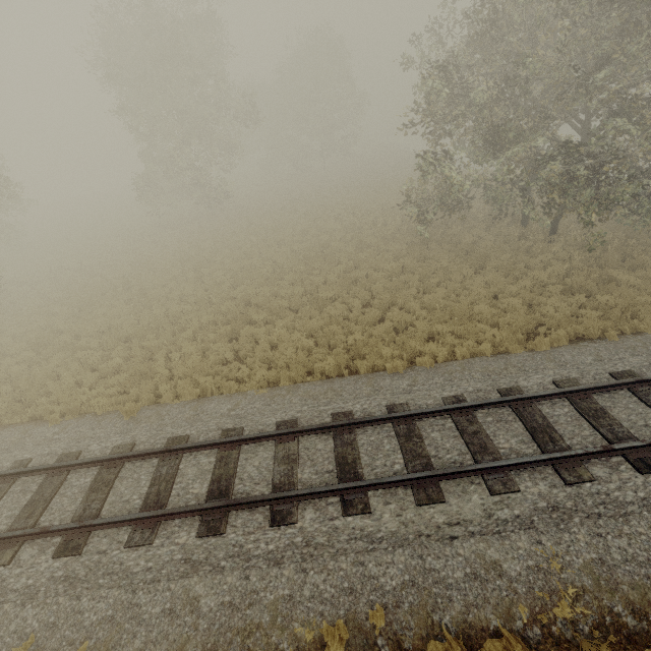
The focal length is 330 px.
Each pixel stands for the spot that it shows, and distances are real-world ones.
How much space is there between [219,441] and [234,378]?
326 cm

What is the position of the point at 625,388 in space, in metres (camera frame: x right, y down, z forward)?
(6.98, 1.46, 7.59)

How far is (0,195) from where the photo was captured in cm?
1923

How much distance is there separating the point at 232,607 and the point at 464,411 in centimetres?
591

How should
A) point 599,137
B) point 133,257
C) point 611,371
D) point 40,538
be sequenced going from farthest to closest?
1. point 133,257
2. point 599,137
3. point 611,371
4. point 40,538

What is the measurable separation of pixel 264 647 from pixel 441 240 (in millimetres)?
17297

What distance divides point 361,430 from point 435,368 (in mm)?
3115

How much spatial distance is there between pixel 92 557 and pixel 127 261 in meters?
20.8

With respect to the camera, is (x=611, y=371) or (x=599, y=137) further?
(x=599, y=137)

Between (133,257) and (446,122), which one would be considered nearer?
(446,122)

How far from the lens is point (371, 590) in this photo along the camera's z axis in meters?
5.24

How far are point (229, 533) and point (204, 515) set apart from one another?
660 mm

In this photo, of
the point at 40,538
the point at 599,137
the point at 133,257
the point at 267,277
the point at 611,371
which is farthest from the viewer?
the point at 133,257

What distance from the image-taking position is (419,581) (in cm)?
526

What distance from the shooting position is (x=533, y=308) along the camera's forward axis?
11.8 meters

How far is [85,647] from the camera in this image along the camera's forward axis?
512 cm

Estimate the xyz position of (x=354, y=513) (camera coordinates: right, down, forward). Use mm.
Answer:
(541, 3502, 6074)

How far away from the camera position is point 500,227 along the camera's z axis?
18.0 meters

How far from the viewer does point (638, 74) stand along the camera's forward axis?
1044 centimetres

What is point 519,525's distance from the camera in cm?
570

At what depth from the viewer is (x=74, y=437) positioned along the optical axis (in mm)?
8906

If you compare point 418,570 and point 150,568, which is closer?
point 418,570
